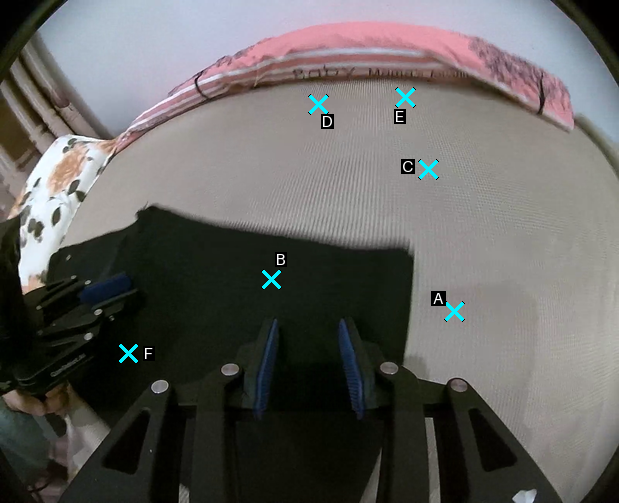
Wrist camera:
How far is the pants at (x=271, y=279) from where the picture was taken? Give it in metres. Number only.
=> 0.150
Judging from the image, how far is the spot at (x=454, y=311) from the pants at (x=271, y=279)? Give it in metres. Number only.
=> 0.116
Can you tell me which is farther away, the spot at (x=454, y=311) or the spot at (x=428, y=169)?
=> spot at (x=428, y=169)
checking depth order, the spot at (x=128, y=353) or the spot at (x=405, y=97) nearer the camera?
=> spot at (x=128, y=353)
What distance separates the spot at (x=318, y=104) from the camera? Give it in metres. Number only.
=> 0.252
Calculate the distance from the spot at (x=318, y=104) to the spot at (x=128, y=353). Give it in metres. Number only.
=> 0.340
